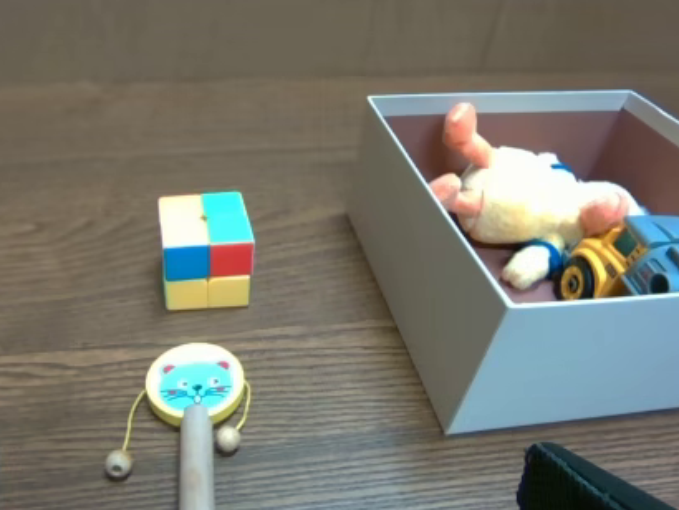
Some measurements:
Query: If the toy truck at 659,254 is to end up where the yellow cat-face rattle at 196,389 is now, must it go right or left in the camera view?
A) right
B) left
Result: B
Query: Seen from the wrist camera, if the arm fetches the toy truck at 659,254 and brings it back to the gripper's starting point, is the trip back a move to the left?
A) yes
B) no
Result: A
